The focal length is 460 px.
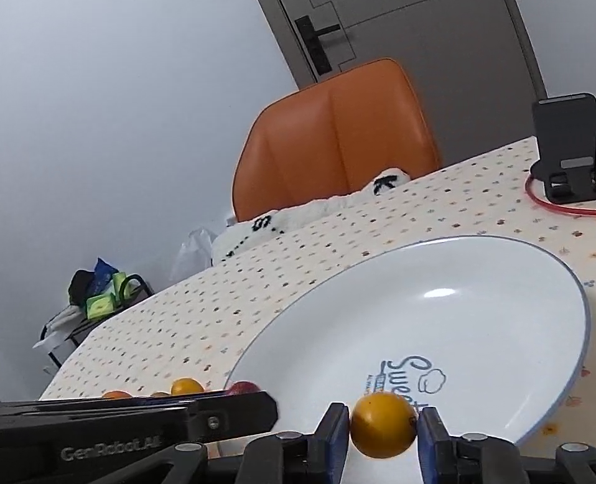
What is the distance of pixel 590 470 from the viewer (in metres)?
0.065

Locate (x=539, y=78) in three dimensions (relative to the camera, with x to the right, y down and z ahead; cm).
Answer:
(89.8, -67.1, 156.1)

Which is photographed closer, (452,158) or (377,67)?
(377,67)

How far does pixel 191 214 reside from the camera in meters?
1.964

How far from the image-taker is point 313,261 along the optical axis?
1.607 feet

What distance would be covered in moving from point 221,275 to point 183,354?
17.3cm

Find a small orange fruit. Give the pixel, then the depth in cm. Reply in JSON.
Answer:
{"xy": [382, 425], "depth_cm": 12.3}

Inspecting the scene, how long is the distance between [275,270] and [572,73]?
132.4 centimetres

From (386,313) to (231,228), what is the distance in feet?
2.349

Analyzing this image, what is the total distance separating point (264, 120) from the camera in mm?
998

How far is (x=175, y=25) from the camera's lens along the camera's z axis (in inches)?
65.98

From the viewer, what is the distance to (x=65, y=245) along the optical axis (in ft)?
6.828

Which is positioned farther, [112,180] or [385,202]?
[112,180]

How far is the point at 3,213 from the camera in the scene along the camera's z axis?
2.049m

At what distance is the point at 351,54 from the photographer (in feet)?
5.398

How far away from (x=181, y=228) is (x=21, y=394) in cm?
172.1

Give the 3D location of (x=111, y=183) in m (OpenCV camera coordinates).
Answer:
(-0.835, -0.273, 1.944)

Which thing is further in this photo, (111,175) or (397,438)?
(111,175)
